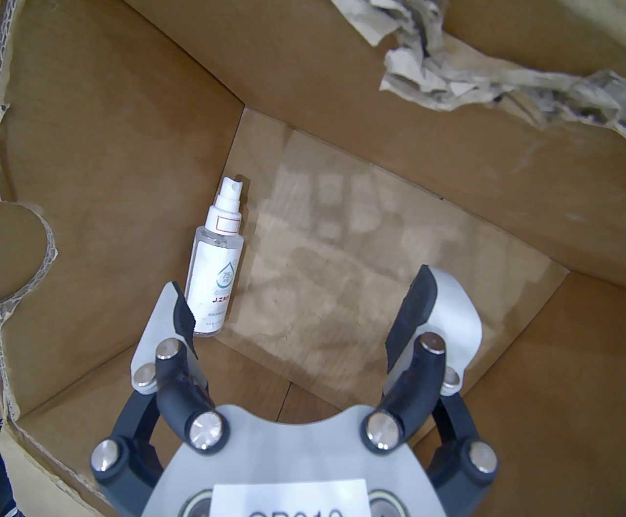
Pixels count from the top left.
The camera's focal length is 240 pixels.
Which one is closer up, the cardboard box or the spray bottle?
The cardboard box.
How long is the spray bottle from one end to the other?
14.1cm.
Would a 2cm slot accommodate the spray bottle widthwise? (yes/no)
No.
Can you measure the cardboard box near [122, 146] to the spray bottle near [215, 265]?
10.3cm.
